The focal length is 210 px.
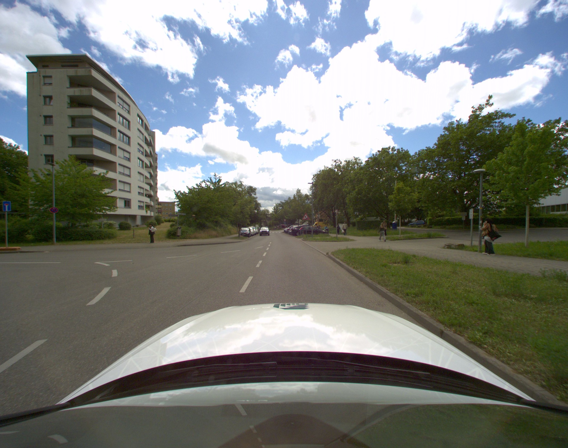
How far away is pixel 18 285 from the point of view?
230 inches

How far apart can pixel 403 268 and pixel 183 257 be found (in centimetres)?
971

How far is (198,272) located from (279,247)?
8.34m

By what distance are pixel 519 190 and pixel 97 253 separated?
2395 cm

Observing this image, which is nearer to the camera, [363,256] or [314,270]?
[314,270]

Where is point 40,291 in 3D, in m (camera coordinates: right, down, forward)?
(-6.07, 1.68, 5.22)

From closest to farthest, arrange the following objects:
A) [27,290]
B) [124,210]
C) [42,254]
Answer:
[27,290] → [42,254] → [124,210]

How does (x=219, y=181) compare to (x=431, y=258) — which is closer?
(x=431, y=258)

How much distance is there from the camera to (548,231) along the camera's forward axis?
66.8 feet

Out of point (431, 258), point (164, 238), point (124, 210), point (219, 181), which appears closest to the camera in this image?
point (431, 258)

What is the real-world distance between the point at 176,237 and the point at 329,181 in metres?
38.1

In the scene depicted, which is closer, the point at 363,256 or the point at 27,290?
the point at 27,290

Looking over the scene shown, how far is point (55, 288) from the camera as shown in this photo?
18.0ft

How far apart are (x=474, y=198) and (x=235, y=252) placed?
96.9ft

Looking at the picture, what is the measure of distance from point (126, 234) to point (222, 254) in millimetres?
20721

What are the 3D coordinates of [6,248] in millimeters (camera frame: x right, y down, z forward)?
(-17153, 1550, 12941)

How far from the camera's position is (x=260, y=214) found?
197 ft

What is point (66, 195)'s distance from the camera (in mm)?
17671

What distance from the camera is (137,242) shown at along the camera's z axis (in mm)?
18106

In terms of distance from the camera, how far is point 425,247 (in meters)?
13.4

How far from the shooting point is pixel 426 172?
30307 mm

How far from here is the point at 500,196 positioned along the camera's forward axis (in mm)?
11088

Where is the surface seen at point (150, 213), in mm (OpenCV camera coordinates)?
(-34866, -2250, 53816)
